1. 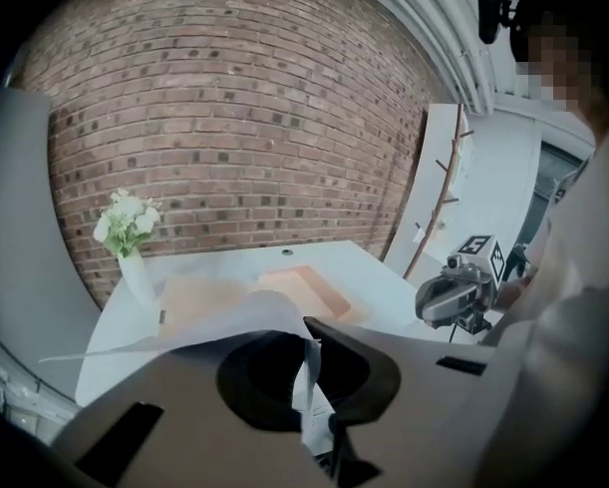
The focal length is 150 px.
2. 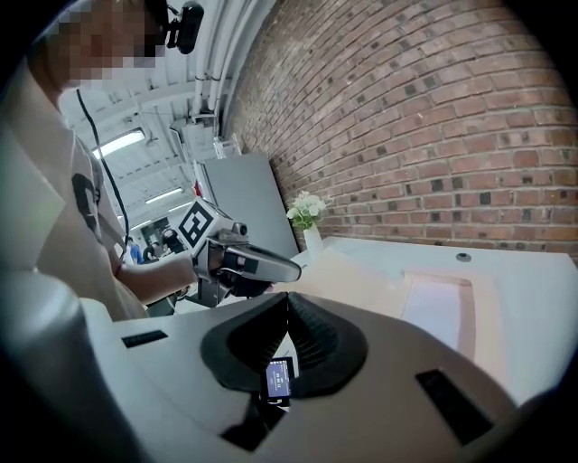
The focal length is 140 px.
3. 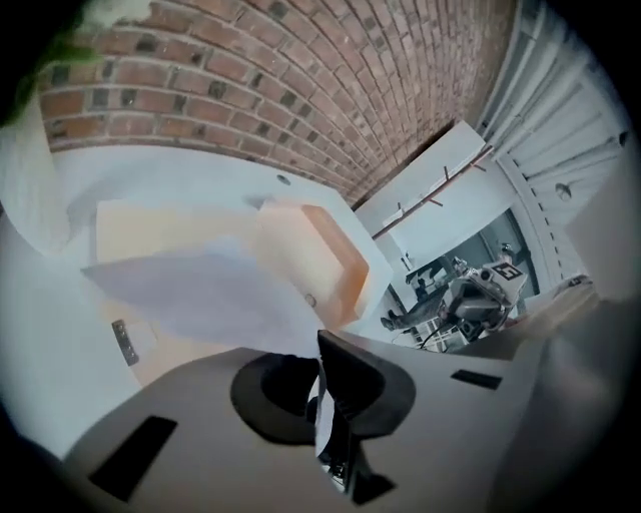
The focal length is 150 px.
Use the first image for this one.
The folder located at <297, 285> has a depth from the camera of 53 cm.
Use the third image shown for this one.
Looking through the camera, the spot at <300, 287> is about 29 cm away.
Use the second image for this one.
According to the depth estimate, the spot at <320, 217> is 53 cm from the camera.
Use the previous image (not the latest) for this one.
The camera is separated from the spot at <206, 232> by 16 cm.
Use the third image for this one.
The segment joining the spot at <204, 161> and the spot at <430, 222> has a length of 249 cm.
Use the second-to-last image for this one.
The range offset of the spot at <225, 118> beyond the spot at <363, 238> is 106 cm.
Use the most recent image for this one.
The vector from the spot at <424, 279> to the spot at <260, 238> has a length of 286 cm.
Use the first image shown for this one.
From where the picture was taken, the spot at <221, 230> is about 61 cm away.
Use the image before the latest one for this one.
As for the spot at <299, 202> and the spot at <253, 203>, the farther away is the spot at <253, 203>.
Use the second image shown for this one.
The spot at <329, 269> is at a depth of 44 cm.
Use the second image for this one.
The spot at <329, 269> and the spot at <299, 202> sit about 27 cm from each other.
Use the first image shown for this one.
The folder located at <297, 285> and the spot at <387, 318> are 33 cm apart.
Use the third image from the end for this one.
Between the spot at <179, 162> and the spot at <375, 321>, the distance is 88 cm.
